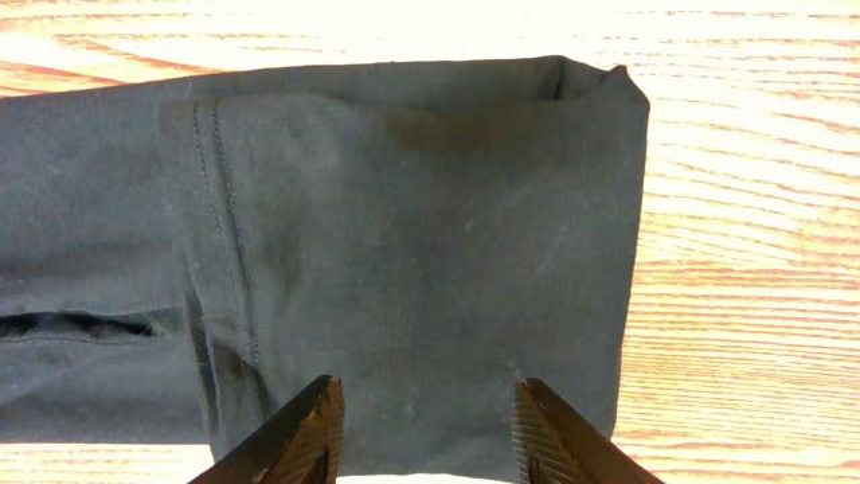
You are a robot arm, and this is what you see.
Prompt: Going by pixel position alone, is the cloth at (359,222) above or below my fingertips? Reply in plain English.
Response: In the shot, the cloth at (359,222) is above the fingertips.

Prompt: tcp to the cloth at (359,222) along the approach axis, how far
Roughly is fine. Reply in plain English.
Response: Along the gripper's pointing direction, the cloth at (359,222) lies ahead of the fingertips by 0.11 meters.

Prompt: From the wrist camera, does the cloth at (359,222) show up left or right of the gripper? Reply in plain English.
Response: To grasp the cloth at (359,222), the jaws have to slide left.

